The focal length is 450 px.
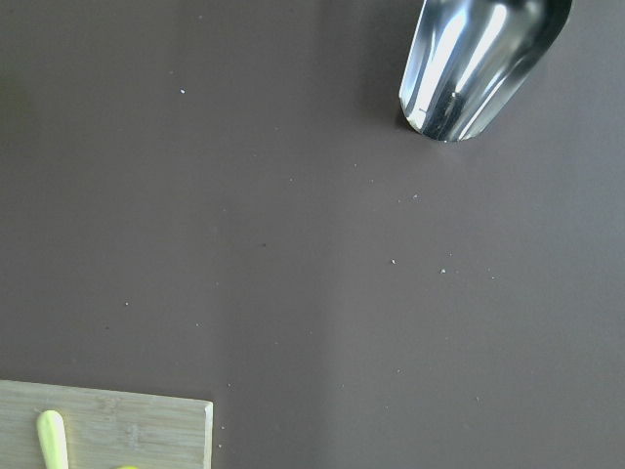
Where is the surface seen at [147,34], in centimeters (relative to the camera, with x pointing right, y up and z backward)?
(-14.2, 17.0, -38.6)

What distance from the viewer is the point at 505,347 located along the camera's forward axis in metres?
0.353

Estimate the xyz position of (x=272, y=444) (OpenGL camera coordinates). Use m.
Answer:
(-0.034, -0.176, -0.377)

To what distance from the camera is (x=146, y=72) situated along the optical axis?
0.386 metres

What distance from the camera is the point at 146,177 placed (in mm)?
387

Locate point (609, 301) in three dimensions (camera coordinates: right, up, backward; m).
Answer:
(0.226, -0.052, -0.344)

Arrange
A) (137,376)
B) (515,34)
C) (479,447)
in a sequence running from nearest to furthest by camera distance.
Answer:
(515,34), (479,447), (137,376)

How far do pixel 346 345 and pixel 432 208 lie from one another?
130 mm

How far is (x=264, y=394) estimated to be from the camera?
37.7cm

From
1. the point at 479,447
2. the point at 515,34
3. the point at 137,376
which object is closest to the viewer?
the point at 515,34

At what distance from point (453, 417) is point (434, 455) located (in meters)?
0.035

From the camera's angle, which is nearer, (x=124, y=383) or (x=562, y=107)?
(x=562, y=107)

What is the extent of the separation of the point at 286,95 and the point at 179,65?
96mm

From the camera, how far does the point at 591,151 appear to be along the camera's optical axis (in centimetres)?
34.4

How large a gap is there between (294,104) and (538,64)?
0.192m

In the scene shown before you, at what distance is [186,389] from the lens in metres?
0.385

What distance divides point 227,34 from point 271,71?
50mm

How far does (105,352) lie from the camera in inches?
15.49

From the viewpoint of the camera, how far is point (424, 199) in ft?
1.180

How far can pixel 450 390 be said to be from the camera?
0.359m

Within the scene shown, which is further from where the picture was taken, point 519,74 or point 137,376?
point 137,376

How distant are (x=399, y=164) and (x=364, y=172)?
1.12 inches

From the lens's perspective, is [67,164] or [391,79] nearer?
[391,79]
